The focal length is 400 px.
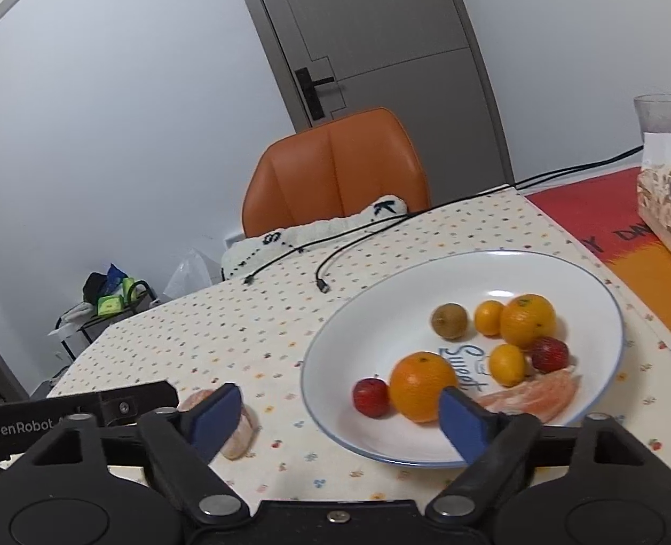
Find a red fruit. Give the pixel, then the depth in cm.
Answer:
(371,395), 23.3 cm

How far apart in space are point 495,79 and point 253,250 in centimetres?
128.6

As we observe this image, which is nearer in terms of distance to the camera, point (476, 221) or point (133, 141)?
point (476, 221)

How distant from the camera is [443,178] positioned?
5.688ft

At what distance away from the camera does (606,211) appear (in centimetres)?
38.3

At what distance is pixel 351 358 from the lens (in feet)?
0.93

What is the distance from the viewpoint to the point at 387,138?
2.714 ft

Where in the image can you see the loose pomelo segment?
(242, 437)

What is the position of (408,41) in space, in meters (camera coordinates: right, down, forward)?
(0.308, -0.994, 1.488)

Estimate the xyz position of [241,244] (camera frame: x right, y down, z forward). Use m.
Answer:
(-0.231, -0.071, 0.961)

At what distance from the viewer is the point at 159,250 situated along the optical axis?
1886 mm

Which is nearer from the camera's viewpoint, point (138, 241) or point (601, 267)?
point (601, 267)

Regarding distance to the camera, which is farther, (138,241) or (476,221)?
(138,241)

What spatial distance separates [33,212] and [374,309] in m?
2.33

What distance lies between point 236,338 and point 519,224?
344 mm

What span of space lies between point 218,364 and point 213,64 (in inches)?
62.90

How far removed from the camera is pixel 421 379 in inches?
8.33

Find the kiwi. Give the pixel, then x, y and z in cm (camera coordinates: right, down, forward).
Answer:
(448, 321), at (7.9, 3.3, 27.0)

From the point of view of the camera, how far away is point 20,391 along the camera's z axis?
204.8cm

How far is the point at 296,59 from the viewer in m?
1.53
